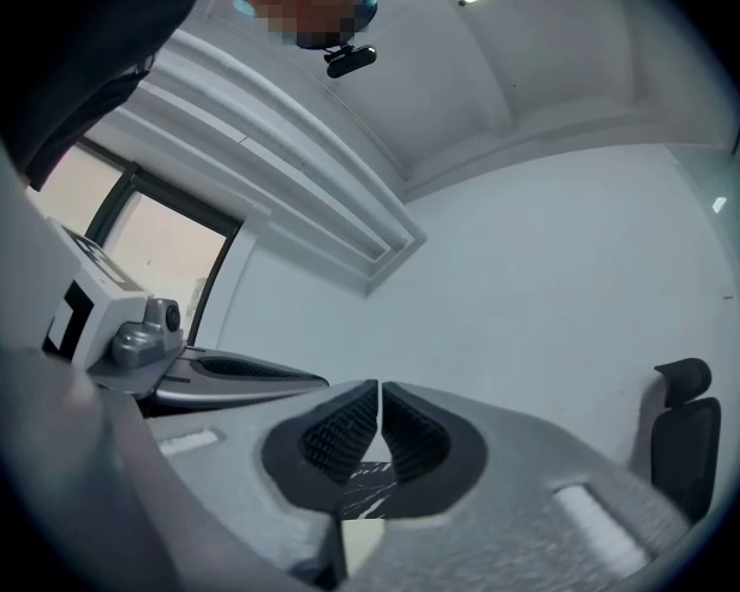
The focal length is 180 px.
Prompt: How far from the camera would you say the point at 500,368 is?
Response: It's about 70.8 centimetres away.

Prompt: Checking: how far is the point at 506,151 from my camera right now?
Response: 117.8 centimetres, roughly.

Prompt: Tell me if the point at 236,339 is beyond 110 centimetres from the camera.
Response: No

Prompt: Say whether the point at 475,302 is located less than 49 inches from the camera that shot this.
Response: Yes

